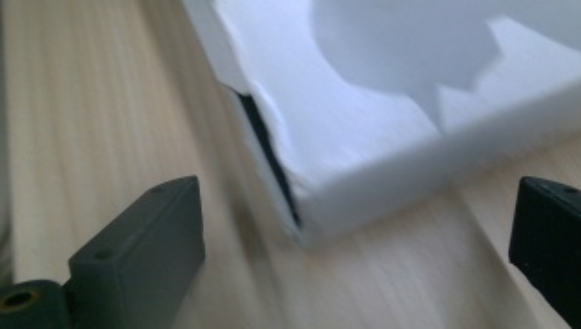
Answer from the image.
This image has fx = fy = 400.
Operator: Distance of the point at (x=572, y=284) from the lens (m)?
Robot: About 0.069 m.
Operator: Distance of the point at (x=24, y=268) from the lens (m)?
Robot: About 0.106 m.
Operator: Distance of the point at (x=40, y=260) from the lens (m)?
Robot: About 0.107 m.
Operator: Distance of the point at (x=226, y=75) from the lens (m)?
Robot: About 0.133 m.
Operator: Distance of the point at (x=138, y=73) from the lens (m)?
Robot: About 0.136 m.
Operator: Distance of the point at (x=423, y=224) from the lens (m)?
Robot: About 0.108 m.
